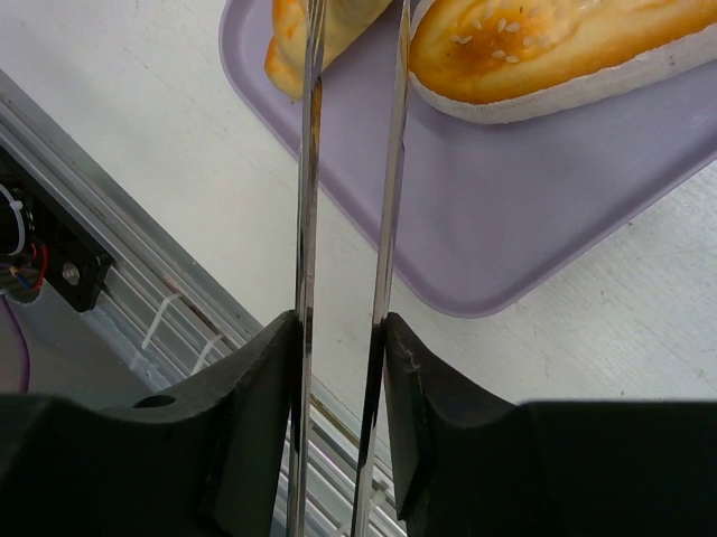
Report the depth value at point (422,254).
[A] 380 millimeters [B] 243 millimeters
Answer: [B] 243 millimeters
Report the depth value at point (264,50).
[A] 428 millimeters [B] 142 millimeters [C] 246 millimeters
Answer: [C] 246 millimeters
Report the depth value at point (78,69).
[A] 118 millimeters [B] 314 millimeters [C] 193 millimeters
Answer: [B] 314 millimeters
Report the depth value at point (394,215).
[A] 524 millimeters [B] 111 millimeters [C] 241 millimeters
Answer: [C] 241 millimeters
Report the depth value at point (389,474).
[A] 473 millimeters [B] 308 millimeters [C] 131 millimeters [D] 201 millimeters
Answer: [B] 308 millimeters
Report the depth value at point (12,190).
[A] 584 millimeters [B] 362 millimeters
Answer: [B] 362 millimeters
